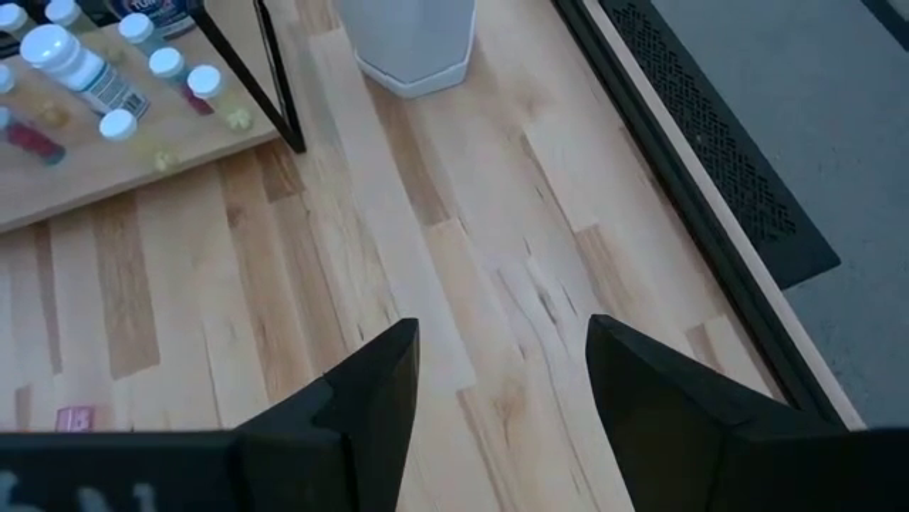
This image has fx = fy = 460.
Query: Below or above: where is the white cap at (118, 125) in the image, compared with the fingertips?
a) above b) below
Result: a
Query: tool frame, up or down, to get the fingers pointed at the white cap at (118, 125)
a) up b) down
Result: a
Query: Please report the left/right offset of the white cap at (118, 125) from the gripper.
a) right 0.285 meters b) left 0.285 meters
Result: b
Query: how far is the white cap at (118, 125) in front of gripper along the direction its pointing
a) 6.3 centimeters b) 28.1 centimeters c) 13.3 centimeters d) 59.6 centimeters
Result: b
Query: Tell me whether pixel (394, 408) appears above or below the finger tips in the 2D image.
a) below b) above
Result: a
